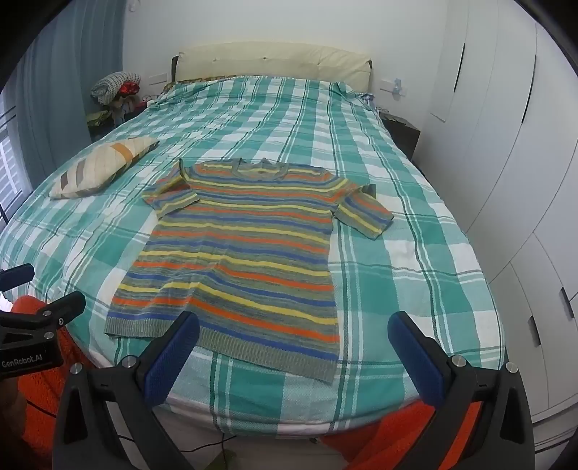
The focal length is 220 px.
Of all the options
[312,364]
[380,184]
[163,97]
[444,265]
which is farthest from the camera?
[163,97]

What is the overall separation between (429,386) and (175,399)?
1.020 feet

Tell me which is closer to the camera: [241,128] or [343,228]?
[343,228]

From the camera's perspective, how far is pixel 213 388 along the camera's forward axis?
232 millimetres

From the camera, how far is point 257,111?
3.600 feet

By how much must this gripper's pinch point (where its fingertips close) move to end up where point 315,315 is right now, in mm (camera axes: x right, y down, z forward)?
(33, 58, 167)

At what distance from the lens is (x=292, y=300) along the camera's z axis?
0.310 metres

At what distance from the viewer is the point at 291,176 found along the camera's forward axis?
54.7 cm

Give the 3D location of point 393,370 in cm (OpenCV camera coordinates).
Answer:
(14.3, 17.2, 25.3)

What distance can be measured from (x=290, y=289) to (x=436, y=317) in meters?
0.251

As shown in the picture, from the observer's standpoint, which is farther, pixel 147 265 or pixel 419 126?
pixel 419 126

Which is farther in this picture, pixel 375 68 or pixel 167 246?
pixel 375 68

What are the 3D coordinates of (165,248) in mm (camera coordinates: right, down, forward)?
(-225, 3, 354)

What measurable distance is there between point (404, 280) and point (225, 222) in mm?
347

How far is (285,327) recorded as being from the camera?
281mm

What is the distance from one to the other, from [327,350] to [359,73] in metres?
1.860

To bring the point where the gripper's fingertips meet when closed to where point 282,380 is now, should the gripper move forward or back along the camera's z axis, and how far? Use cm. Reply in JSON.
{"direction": "forward", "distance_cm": 11.7}

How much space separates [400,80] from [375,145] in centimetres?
135.9

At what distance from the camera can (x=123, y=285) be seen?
0.956 ft

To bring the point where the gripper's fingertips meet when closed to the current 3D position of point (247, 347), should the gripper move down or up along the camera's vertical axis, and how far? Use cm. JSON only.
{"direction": "down", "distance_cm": 9.1}

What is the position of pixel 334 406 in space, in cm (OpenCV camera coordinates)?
(5.8, 21.0, 23.4)

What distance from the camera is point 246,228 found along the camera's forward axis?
0.404 meters

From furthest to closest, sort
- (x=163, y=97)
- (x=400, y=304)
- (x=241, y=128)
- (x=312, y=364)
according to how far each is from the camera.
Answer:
1. (x=163, y=97)
2. (x=241, y=128)
3. (x=400, y=304)
4. (x=312, y=364)

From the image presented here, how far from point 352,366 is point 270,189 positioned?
400 millimetres

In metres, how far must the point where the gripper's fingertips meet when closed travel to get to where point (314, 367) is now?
0.173

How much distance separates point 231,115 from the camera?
1016mm

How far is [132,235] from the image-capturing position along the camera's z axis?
36.9 centimetres
